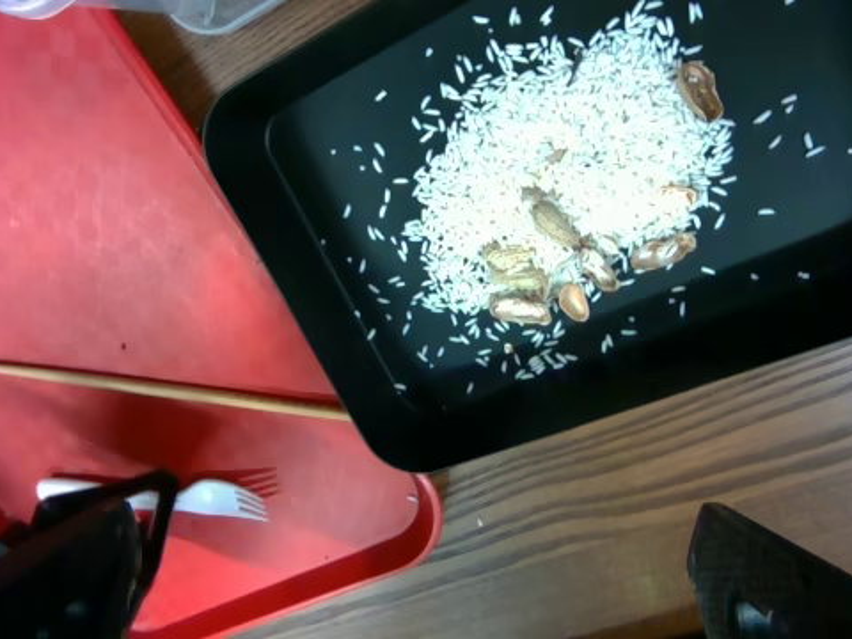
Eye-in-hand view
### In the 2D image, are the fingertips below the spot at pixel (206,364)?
Yes.

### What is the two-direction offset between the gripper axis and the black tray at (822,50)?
Needs 15.5 cm right and 7.4 cm up to point at the black tray.

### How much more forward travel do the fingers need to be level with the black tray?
Something like 17.0 cm.

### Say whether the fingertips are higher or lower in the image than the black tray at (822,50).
The fingertips are lower in the image.

